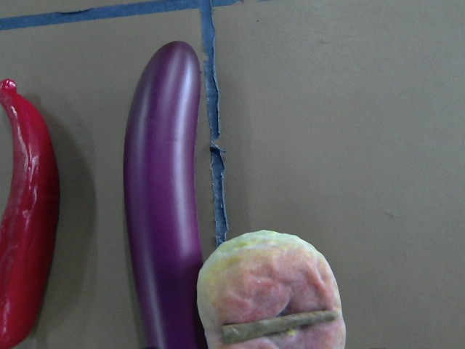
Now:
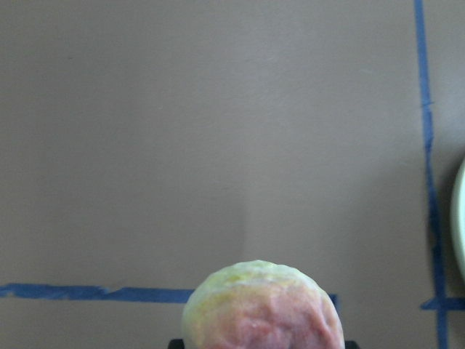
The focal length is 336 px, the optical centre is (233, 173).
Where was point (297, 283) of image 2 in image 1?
moved
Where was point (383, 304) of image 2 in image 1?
out of view
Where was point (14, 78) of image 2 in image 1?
out of view
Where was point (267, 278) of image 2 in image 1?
moved
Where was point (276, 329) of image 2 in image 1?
moved
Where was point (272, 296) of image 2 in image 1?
moved
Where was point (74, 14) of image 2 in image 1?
out of view
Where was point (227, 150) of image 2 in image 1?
out of view
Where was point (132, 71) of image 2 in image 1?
out of view
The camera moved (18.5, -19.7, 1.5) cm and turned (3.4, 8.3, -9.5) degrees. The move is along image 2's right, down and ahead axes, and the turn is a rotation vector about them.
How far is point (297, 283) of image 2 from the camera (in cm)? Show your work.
Match in image 1: it moved, so can't triangulate
Estimated depth ≈ 16.7 cm
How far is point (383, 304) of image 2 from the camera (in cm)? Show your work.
Match in image 1: out of view, so can't triangulate
Estimated depth ≈ 27.5 cm
